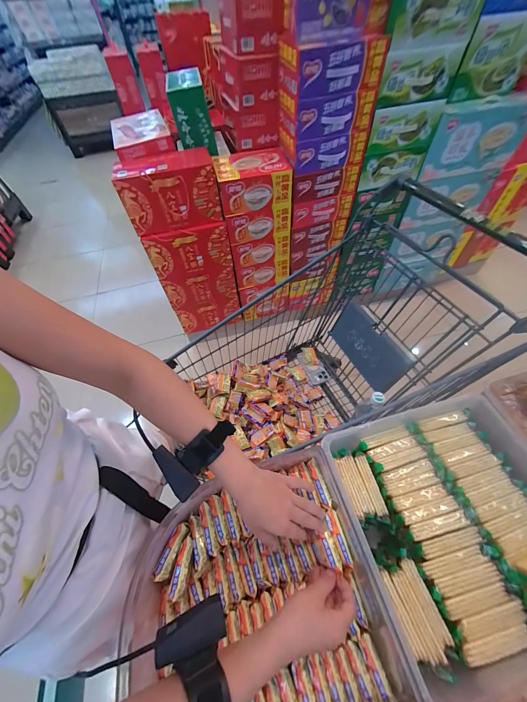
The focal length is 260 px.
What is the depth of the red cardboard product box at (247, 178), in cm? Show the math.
Endpoints: (218, 185), (292, 174)
Actual size ≈ 30.0 cm
Size in pixels = √((292 - 218)² + (185 - 174)²) = 75 px
Depth = focal length · actual size / size in pixels = 260 · 30.0 / 75 = 104.0 cm
